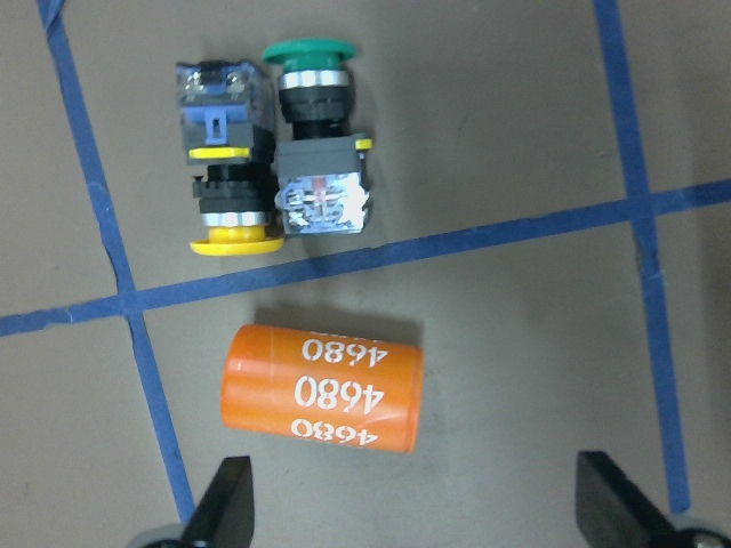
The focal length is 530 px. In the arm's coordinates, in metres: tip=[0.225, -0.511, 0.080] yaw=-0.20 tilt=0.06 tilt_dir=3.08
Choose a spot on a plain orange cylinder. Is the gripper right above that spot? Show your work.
Plain orange cylinder: pixel (331, 388)
Going straight down, the gripper lands at: (408, 405)
Error right in the image: about -0.030 m
Error up in the image: about 0.007 m
Image right, in the arm's axes = (cos(yaw), sin(yaw)) = (cos(-0.20), sin(-0.20)) = (0.980, -0.199)
Image up, in the arm's axes = (-sin(yaw), cos(yaw)) = (0.199, 0.980)
Move = error right * image right + error up * image up = -0.030 * (0.980, -0.199) + 0.007 * (0.199, 0.980) = (-0.028, 0.013) m
Target = tip + move = (0.225, -0.511) + (-0.028, 0.013) = (0.197, -0.498) m
Length of the move = sqrt((-0.028)^2 + 0.013^2) = 0.031 m
Lined up (within 0.02 m)? 0.031 >= 0.02, so no
